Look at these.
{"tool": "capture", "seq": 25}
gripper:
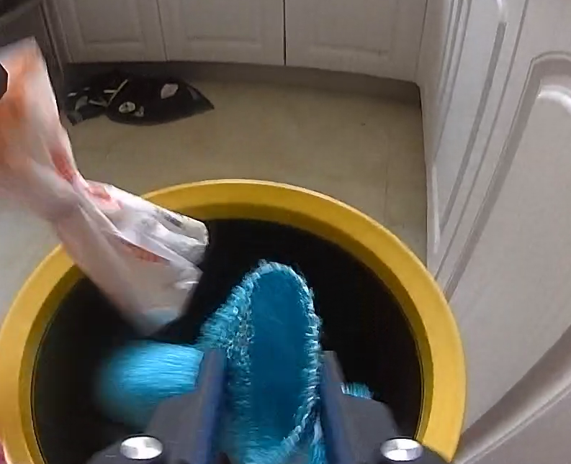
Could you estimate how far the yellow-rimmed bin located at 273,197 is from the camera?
Approximately 310mm.
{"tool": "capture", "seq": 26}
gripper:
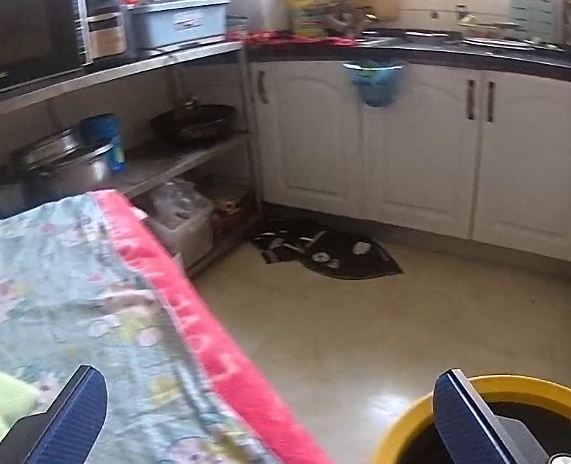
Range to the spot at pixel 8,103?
Maybe 823mm.
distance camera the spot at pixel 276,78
Around 1545mm.
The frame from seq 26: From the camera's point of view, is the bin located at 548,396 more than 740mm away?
No.
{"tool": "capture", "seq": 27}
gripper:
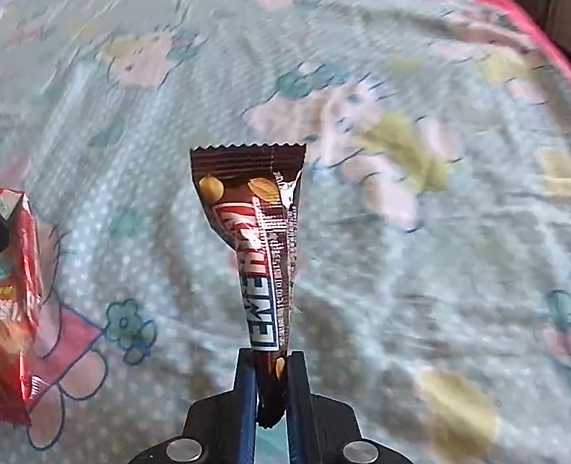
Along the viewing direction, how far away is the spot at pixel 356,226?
It's about 183mm away.
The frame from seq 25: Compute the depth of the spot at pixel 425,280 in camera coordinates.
Roughly 258mm from the viewpoint.
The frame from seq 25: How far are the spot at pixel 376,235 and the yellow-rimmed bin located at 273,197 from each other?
Somewhere around 76mm.
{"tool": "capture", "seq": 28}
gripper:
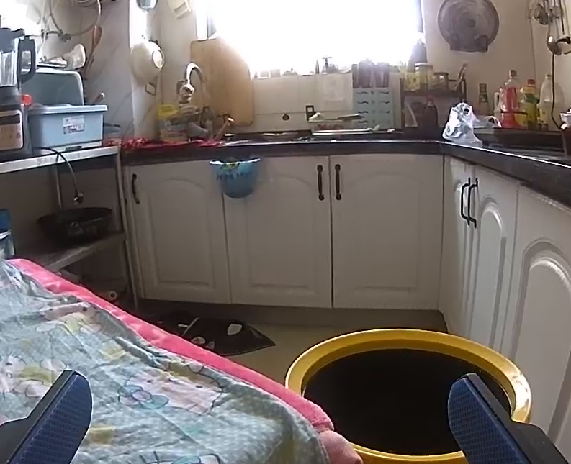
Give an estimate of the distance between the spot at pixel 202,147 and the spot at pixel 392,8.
That's roughly 1211mm.
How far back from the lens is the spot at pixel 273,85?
2107mm.
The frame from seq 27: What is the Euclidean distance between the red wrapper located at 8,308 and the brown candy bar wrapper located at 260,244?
Approximately 88mm.
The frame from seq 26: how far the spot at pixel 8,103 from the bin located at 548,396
Approximately 1096mm.
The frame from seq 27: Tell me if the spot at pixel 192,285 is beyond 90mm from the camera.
Yes.
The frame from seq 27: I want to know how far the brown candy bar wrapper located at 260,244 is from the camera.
Around 113mm.
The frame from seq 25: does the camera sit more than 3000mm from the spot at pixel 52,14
No.
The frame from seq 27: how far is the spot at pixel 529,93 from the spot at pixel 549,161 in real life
approx 67mm
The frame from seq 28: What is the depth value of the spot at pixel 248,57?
The depth is 2119mm.
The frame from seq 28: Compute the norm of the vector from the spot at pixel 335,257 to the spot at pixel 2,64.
Best guess: 1355mm.
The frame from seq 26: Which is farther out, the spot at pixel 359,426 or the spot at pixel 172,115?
The spot at pixel 172,115, I'd say.
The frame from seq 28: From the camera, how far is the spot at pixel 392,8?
The depth is 1968mm.
